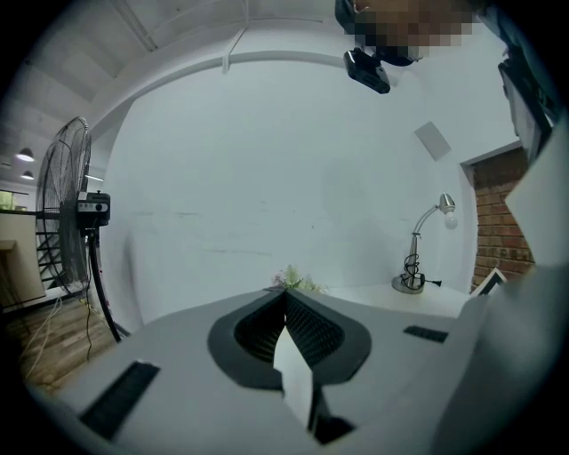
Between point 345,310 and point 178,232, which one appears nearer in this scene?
point 345,310

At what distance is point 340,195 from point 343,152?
0.205m

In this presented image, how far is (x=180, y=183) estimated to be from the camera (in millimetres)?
516

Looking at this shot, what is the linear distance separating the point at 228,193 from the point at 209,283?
39.7 centimetres

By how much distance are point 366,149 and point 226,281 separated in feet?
2.832

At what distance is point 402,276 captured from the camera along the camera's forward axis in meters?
0.488

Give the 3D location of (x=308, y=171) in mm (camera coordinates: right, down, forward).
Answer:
(97, -225, 521)

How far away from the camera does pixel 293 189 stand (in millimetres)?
520

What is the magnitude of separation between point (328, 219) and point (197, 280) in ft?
2.033

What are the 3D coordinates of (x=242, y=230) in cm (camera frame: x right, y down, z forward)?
(-16.9, 1.8, 51.6)

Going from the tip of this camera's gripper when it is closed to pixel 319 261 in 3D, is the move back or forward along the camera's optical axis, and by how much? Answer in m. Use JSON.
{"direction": "forward", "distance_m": 0.406}

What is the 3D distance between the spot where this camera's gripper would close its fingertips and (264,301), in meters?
0.034

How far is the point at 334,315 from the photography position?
0.213 feet

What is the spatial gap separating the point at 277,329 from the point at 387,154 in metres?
0.806

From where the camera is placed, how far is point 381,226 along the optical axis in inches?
20.56

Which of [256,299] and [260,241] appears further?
[260,241]

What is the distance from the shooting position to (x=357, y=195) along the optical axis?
0.522m

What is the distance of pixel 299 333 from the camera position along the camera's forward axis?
0.278ft

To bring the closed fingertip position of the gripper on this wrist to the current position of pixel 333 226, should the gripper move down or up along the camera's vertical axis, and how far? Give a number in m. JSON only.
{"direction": "up", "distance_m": 0.053}

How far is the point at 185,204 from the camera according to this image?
51.6cm

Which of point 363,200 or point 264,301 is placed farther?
point 363,200

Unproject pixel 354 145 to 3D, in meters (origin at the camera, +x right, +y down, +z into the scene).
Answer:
(0.319, -0.373, 0.526)

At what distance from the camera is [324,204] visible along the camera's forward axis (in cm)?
52.0

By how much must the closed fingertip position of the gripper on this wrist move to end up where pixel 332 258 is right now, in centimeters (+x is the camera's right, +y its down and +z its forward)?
(18.5, 7.7, 40.7)

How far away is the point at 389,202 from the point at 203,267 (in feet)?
2.894
